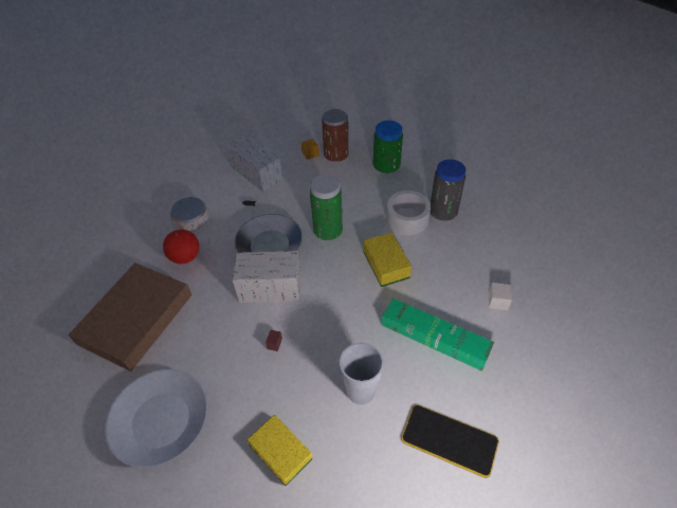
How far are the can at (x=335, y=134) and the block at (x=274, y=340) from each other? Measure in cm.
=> 55.5 cm.
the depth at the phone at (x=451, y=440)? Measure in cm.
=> 85.1 cm.
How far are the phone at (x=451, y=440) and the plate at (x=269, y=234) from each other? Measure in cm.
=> 59.0 cm.
